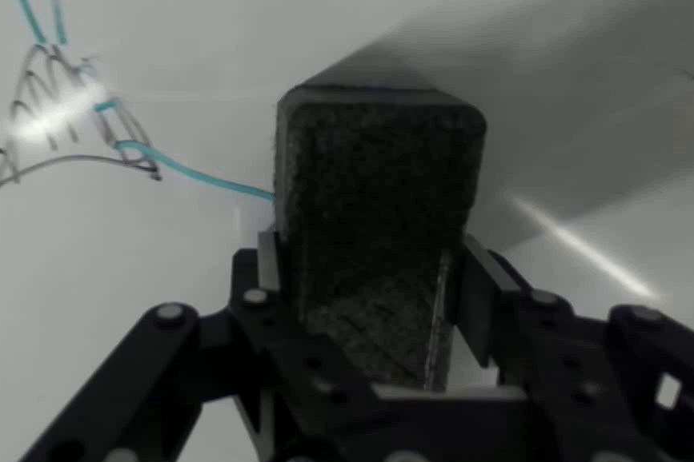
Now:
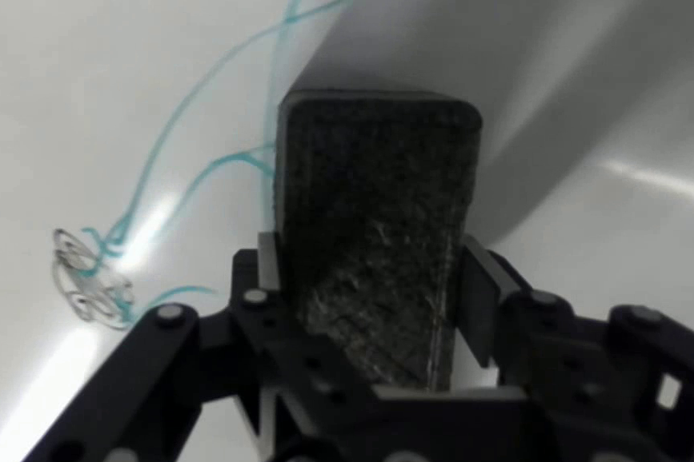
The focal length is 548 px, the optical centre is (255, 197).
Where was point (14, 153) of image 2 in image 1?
out of view
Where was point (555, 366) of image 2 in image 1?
on the gripper
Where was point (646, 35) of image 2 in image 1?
out of view
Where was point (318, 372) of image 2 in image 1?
on the gripper
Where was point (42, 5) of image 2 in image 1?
out of view
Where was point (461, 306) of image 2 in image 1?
on the gripper
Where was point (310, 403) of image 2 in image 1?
on the gripper
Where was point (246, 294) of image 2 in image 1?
on the gripper
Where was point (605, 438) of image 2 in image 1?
on the gripper
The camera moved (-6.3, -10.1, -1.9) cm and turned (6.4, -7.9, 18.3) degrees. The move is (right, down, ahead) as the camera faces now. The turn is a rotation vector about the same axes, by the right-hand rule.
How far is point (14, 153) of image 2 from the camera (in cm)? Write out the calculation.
In image 1: out of view, so can't triangulate
Depth ≈ 15.6 cm
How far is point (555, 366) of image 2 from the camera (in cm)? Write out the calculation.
In image 1: it moves with the camera, so can't triangulate
Depth ≈ 9.3 cm
